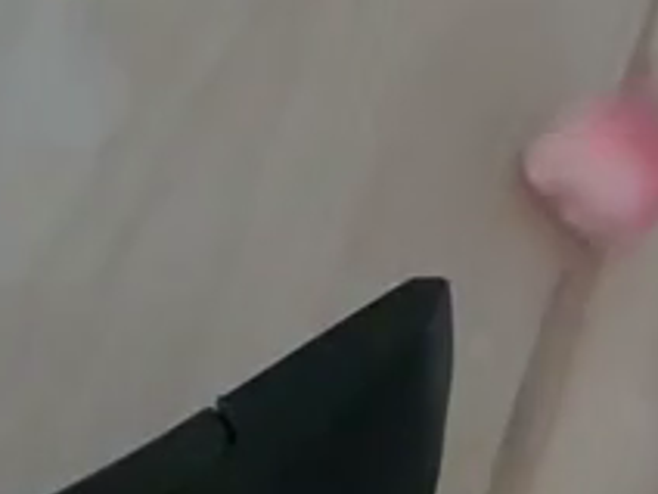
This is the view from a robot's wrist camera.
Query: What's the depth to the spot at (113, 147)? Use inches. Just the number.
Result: 7.7
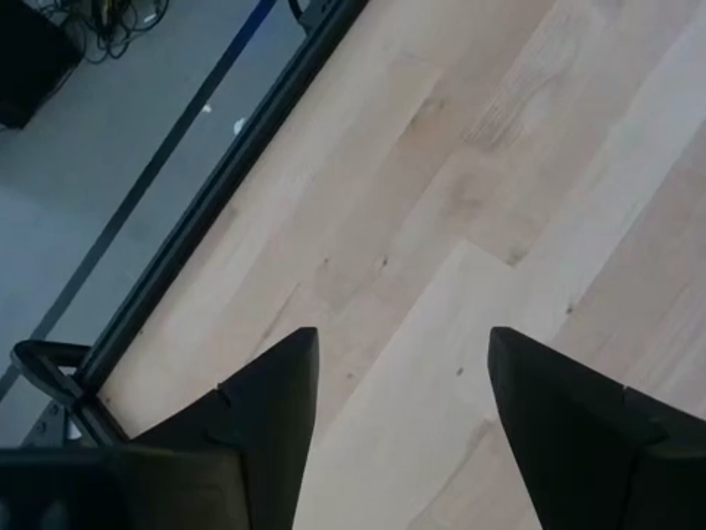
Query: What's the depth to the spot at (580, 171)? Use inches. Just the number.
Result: 13.2
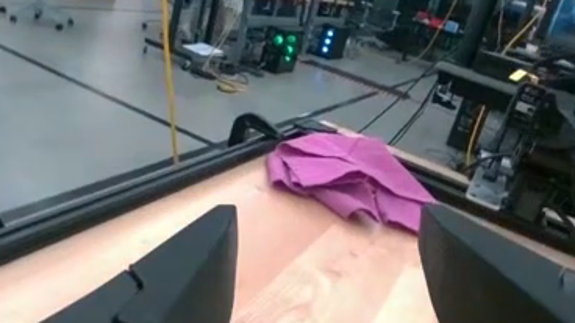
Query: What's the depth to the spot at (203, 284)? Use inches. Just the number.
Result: 3.1
